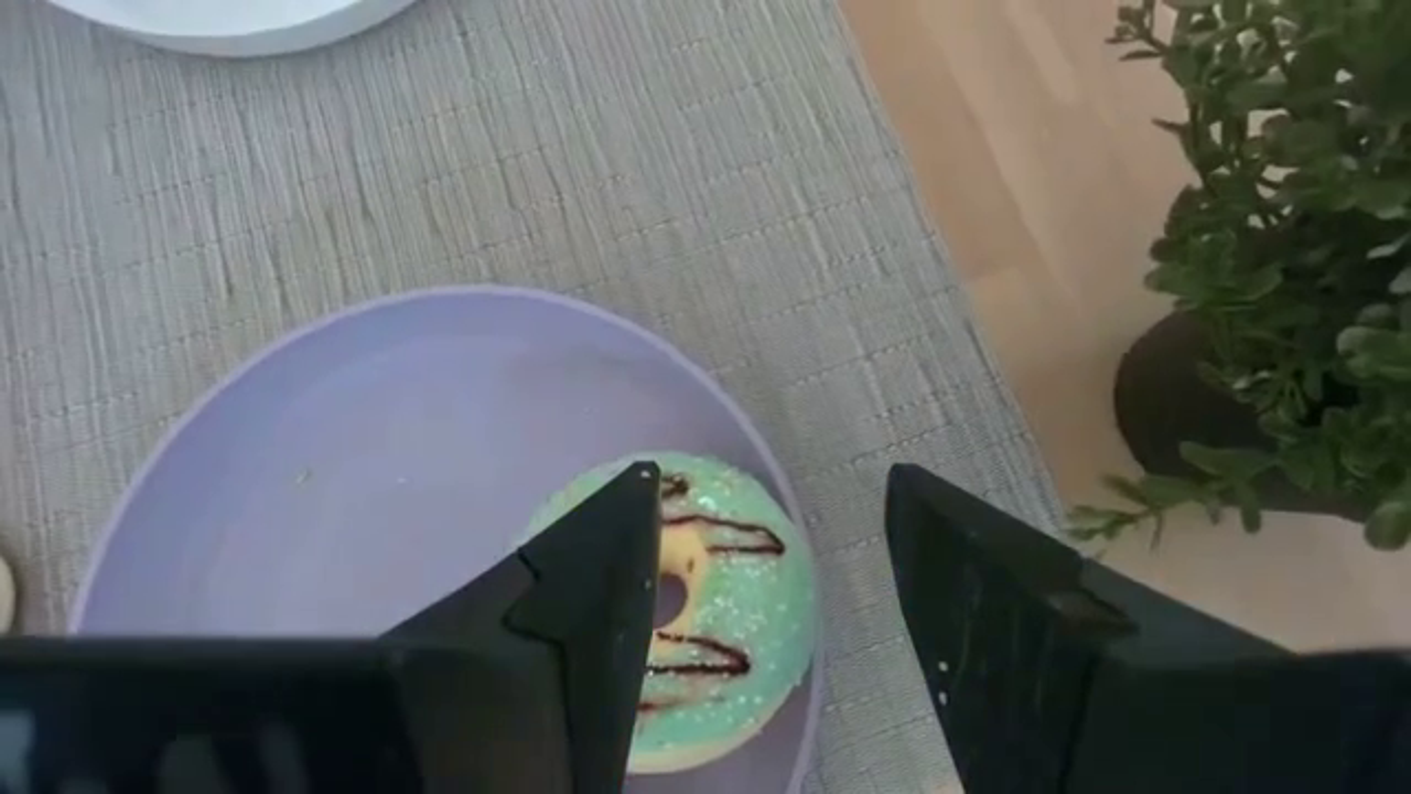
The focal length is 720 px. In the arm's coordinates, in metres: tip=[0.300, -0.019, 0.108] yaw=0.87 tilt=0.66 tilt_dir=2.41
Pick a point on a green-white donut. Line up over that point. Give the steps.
Green-white donut: at (713, 605)
Going straight down, the gripper lands at: (737, 562)
Gap right in the picture ≈ -0.006 m
Gap up in the picture ≈ -0.010 m
Picture right, in the arm's axes = (cos(yaw), sin(yaw)) = (cos(0.87), sin(0.87)) = (0.645, 0.764)
Picture up, in the arm's axes = (-sin(yaw), cos(yaw)) = (-0.764, 0.645)
Move = gap right × picture right + gap up × picture up = -0.006 × (0.645, 0.764) + (-0.010) × (-0.764, 0.645) = (0.004, -0.011) m
Goal = tip + move = (0.300, -0.019) + (0.004, -0.011) = (0.304, -0.030) m
Length of the move = √(0.004² + (-0.011)²) = 0.012 m
Lined up already (within 0.02 m)? 0.012 < 0.02, so yes
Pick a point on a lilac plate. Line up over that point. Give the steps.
Lilac plate: at (329, 486)
Going straight down, the gripper lands at: (737, 562)
Gap right in the picture ≈ -0.123 m
Gap up in the picture ≈ 0.025 m
Picture right, in the arm's axes = (cos(yaw), sin(yaw)) = (cos(0.87), sin(0.87)) = (0.645, 0.764)
Picture up, in the arm's axes = (-sin(yaw), cos(yaw)) = (-0.764, 0.645)
Move = gap right × picture right + gap up × picture up = -0.123 × (0.645, 0.764) + 0.025 × (-0.764, 0.645) = (-0.098, -0.078) m
Goal = tip + move = (0.300, -0.019) + (-0.098, -0.078) = (0.202, -0.097) m
Length of the move = √((-0.098)² + (-0.078)²) = 0.125 m
Lined up already (within 0.02 m)? 0.125 ≥ 0.02, so no
